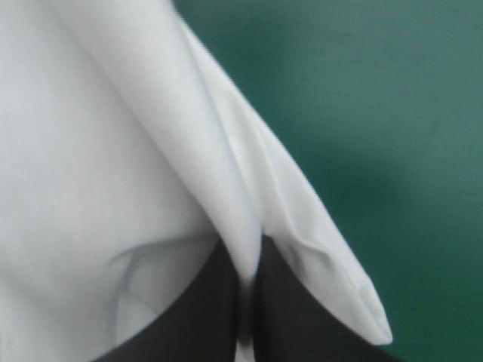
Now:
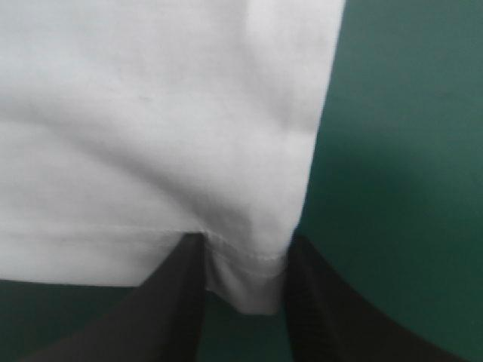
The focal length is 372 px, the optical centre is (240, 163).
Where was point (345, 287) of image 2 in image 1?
on the gripper
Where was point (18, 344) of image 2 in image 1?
out of view
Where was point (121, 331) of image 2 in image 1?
on the gripper
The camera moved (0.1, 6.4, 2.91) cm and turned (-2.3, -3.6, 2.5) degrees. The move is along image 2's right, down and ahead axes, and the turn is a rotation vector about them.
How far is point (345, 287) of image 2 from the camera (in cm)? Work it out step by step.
Match in image 1: it moves with the camera, so can't triangulate
Estimated depth ~ 8.7 cm
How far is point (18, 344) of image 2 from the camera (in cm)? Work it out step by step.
Match in image 1: out of view, so can't triangulate
Estimated depth ~ 14.2 cm
